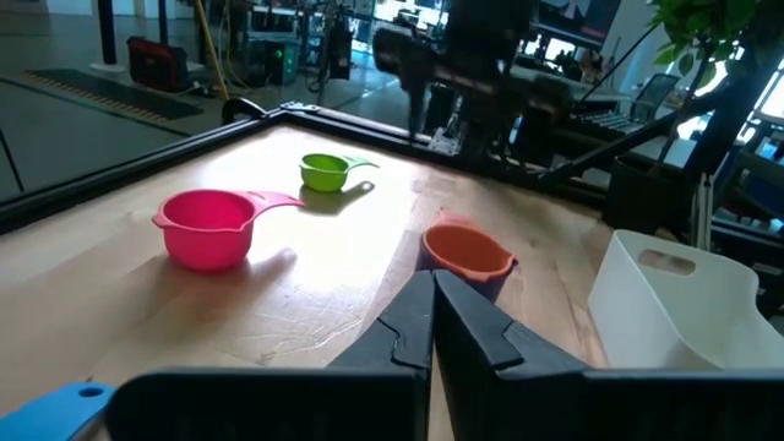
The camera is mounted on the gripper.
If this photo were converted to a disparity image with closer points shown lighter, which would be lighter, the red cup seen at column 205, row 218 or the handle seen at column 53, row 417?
The handle
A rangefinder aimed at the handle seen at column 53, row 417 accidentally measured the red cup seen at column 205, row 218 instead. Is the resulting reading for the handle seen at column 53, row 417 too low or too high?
Too high
